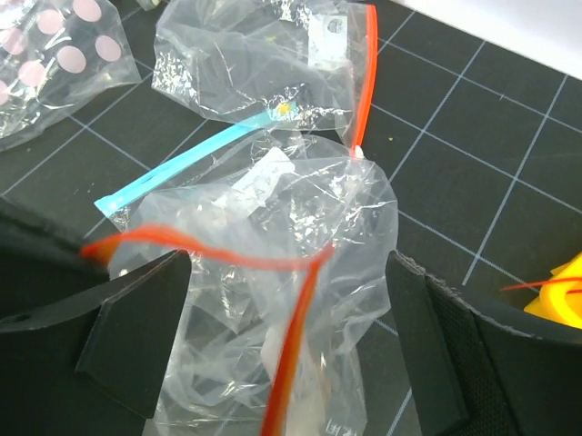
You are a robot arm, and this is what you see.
real distance the spot at pixel (363, 352) to the spot at pixel (395, 181)	175 mm
the spot at pixel (92, 233) observed depth	339 mm
the spot at pixel (395, 181) z-depth	371 mm
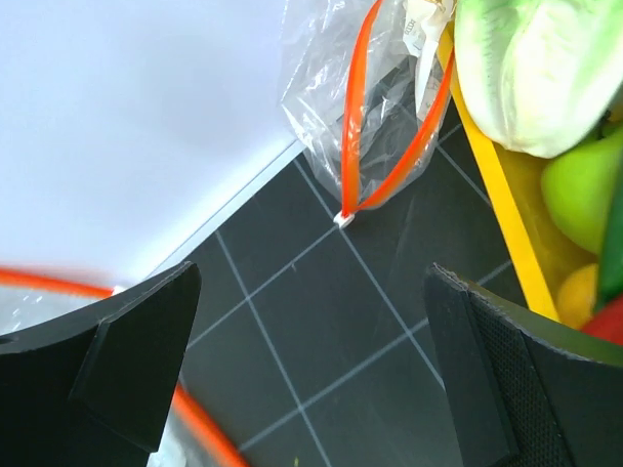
real distance the spot at pixel (108, 113) to the spot at pixel (152, 227)	141 mm
the spot at pixel (166, 305) observed depth	120 mm
the spot at pixel (221, 57) z-depth	296 mm
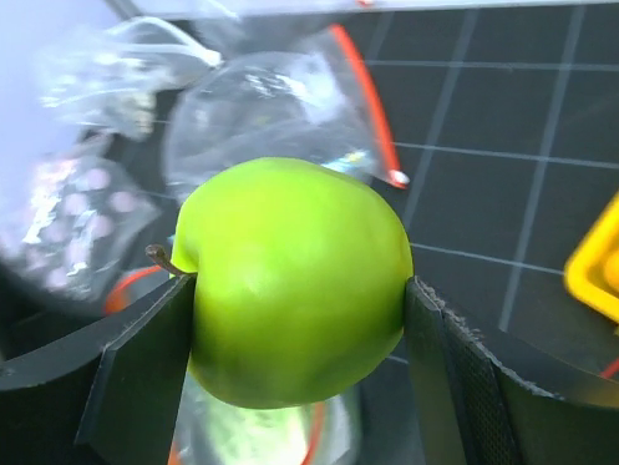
real distance the spot at pixel (258, 41) to the spot at pixel (379, 415)	476 mm
the spot at pixel (379, 415) observed depth	417 mm
the spot at pixel (128, 339) z-depth	92 mm
